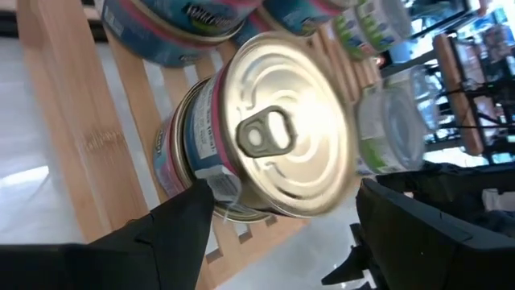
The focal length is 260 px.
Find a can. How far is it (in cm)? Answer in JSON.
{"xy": [166, 45], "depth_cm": 14.8}
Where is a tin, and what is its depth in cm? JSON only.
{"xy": [390, 125], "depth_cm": 25.6}
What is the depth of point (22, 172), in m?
0.24
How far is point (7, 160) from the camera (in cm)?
24.0
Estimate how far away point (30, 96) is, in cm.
26.2
